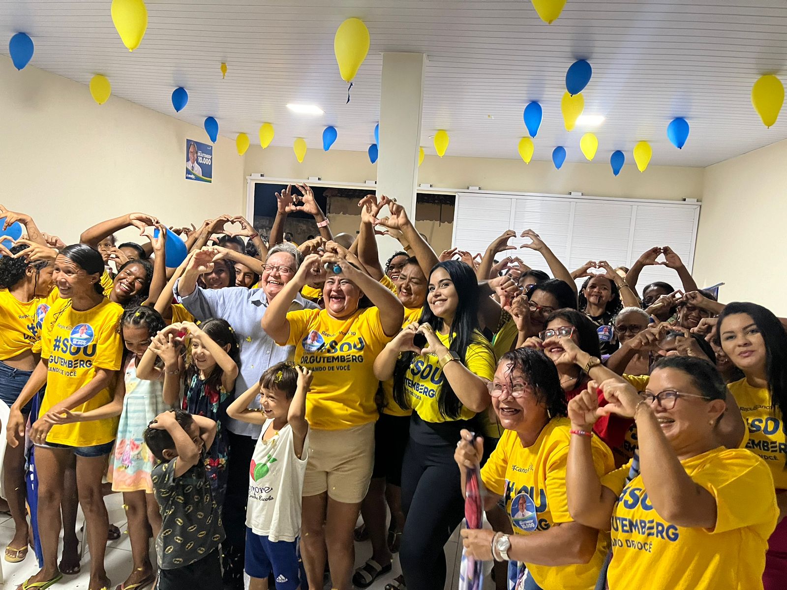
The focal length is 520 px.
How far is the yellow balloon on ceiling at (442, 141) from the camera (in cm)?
618.0
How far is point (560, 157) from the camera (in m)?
6.60
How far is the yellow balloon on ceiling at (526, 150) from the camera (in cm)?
571.1
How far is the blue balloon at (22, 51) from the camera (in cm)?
411.3
